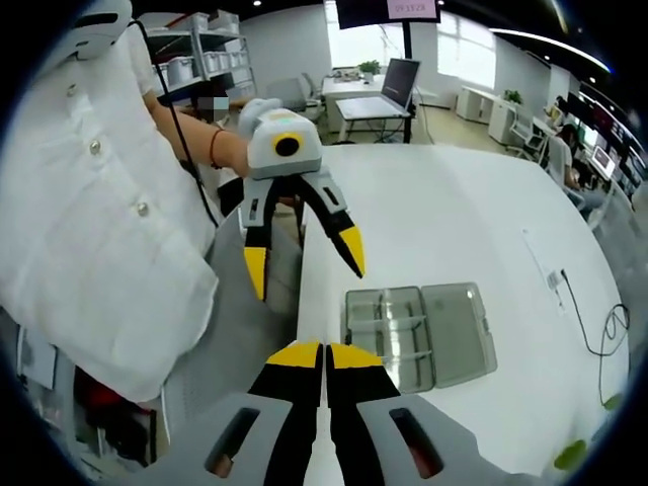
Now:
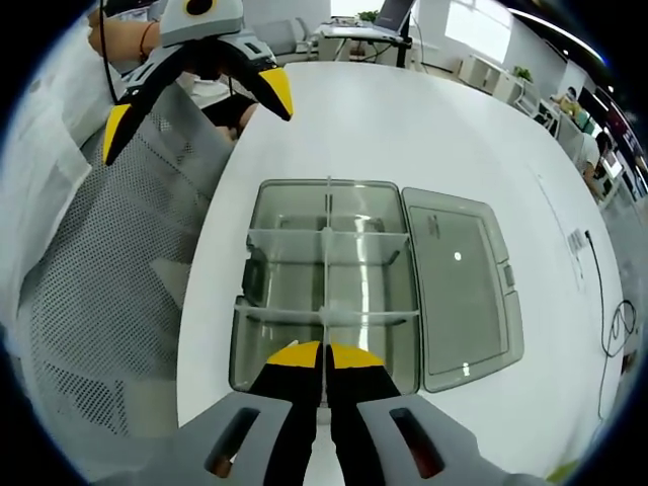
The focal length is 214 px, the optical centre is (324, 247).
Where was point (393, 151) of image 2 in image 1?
[413, 248]
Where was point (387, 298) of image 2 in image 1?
[415, 346]
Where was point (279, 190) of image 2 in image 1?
[350, 296]
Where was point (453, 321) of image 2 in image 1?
[451, 354]
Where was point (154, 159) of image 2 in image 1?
hidden
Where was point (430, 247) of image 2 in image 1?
[437, 317]
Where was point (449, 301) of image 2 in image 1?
[448, 344]
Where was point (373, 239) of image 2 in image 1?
[406, 320]
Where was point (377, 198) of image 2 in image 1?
[407, 294]
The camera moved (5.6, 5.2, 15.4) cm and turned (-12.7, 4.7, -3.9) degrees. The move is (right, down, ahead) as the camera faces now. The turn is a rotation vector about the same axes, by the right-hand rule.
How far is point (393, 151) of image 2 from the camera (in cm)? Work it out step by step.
Match in image 1: (413, 248)
Lens distortion: too large to triangulate
Depth ≈ 26.2 cm
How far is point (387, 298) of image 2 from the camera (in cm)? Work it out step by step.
Match in image 1: (415, 346)
Lens distortion: too large to triangulate
Depth ≈ 17.1 cm
